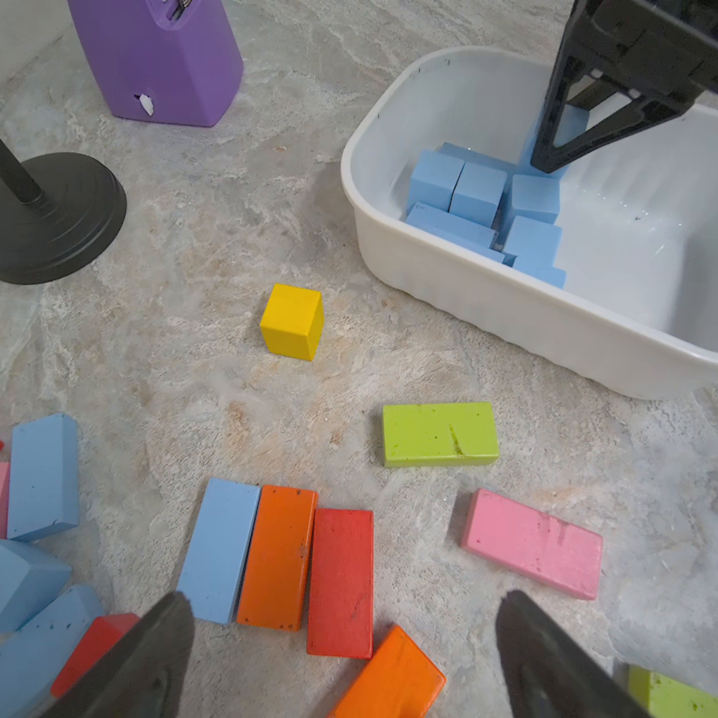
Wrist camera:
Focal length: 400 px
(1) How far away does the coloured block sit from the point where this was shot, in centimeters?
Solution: Depth: 18.4 cm.
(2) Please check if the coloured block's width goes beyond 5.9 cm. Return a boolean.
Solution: false
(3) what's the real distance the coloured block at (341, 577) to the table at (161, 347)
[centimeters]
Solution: Just about 17.1 cm.
